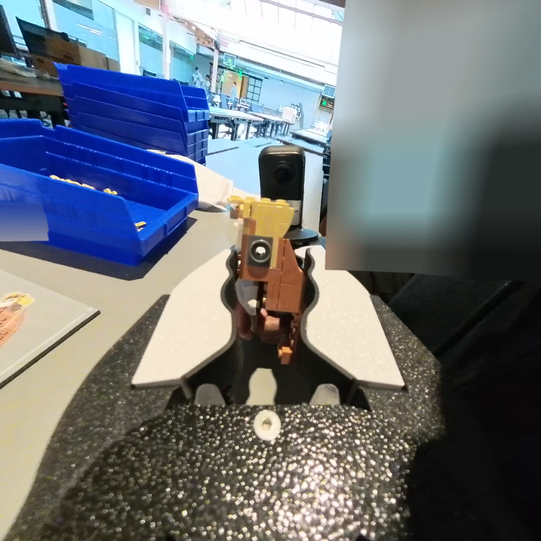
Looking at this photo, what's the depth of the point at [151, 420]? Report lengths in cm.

About 4.9 cm

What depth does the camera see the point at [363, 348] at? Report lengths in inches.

About 2.8 in

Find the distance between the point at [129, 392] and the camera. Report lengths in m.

About 0.059 m

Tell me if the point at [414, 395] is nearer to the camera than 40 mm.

No

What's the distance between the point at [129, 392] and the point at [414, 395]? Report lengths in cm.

About 7.4 cm

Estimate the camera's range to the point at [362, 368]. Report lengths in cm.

About 6.5 cm

